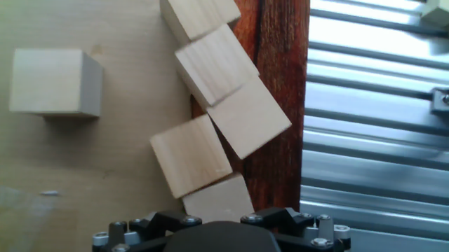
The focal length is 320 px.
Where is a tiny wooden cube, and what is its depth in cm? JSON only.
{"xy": [57, 74], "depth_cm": 28.4}
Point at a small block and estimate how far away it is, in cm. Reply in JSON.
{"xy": [248, 116], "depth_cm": 30.0}
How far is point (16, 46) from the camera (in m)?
0.343
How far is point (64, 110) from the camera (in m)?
0.283
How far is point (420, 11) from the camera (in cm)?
38.5
